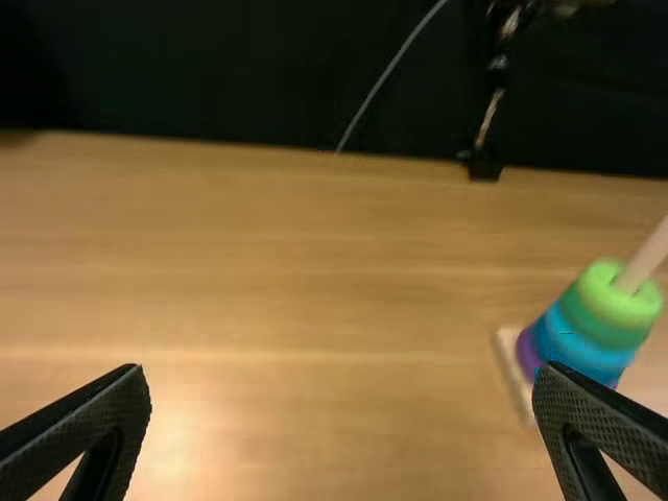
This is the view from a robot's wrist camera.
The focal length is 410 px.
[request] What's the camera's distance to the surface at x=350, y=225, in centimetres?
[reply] Maybe 48.4 centimetres.
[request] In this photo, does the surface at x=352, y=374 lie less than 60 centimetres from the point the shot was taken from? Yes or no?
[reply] Yes.
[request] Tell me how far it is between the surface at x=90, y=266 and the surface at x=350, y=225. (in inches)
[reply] 10.8 inches
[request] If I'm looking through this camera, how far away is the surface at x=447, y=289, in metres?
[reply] Estimated at 0.423 metres.
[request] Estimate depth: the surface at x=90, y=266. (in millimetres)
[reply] That's 388 millimetres.
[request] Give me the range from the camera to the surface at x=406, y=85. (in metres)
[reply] Roughly 0.629 metres from the viewpoint.
